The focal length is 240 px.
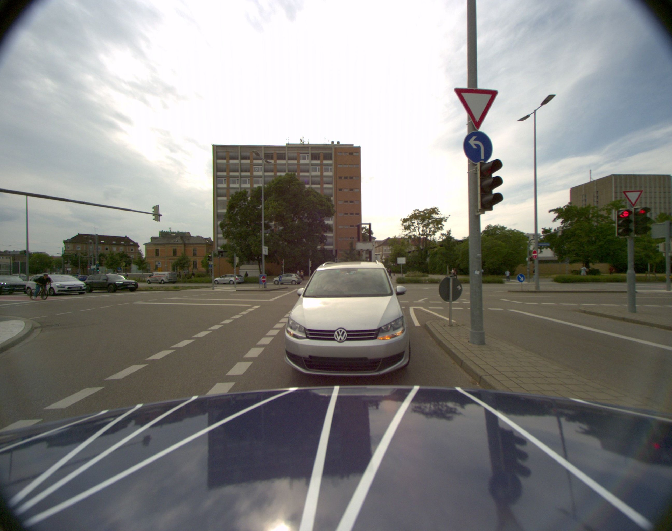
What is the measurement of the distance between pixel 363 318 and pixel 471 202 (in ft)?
9.36

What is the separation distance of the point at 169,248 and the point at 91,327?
282 ft

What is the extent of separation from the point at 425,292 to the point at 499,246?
22.6 metres

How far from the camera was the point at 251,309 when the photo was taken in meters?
9.98

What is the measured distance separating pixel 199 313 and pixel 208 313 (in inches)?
22.2

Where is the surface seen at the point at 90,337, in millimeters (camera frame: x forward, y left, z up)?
(6326, 6612, -1861)

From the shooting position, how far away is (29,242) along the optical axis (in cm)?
3105

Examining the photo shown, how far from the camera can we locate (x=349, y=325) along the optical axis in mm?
3088

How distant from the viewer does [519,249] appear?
103 feet

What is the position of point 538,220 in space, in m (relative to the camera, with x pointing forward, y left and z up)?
(16.03, -13.68, 3.22)

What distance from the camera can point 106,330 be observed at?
7.06 meters

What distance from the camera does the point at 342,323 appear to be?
3.22 metres

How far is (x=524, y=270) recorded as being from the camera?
46691 mm

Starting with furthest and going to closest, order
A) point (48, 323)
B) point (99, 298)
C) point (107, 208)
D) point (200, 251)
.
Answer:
1. point (200, 251)
2. point (99, 298)
3. point (107, 208)
4. point (48, 323)

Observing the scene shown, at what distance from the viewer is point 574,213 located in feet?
123

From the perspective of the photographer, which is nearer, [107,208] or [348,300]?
[348,300]

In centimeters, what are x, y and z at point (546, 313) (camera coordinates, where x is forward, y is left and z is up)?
(836, -740, -161)

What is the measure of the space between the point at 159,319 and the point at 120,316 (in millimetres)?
2214

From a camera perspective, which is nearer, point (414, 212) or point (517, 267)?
point (517, 267)

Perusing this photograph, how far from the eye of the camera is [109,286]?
20276 mm

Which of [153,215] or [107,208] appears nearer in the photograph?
[107,208]

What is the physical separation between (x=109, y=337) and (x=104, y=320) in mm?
3473

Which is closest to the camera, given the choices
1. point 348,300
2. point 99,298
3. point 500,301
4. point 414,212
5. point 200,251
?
point 348,300
